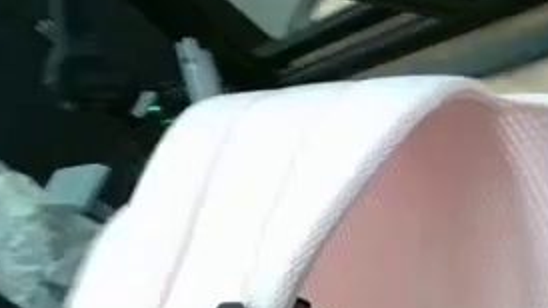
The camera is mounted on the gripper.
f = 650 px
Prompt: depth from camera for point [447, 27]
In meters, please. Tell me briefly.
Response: The distance between the lens and point [447, 27] is 0.480 meters.

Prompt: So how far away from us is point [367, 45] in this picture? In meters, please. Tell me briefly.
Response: The range from the camera to point [367, 45] is 0.536 meters.

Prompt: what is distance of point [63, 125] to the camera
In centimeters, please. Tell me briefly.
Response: Point [63, 125] has a depth from the camera of 229.3 centimeters.

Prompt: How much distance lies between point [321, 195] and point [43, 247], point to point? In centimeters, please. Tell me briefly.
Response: Going straight from point [321, 195] to point [43, 247] covers 130.3 centimeters.

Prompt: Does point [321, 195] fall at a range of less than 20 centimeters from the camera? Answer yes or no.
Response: Yes.

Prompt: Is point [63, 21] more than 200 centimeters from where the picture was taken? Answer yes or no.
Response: No.

